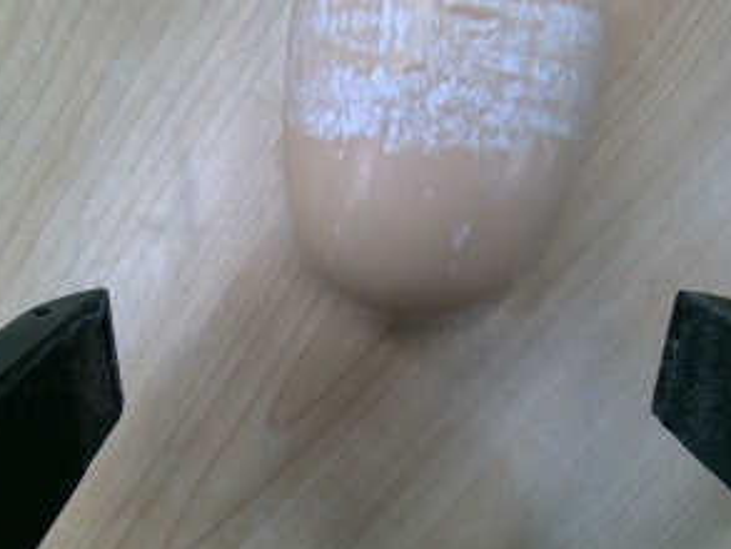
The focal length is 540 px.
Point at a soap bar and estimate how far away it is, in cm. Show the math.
Position in the image: (440, 88)
Endpoints: (285, 155), (577, 155)
Size in pixels = 577 − 285 = 292 px
Physical size ≈ 5.3 cm
Depth = focal length × physical size / size in pixels = 540 × 5.3 / 292 = 9.8 cm
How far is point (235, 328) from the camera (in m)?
0.130
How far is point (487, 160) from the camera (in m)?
0.093
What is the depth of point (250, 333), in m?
0.130
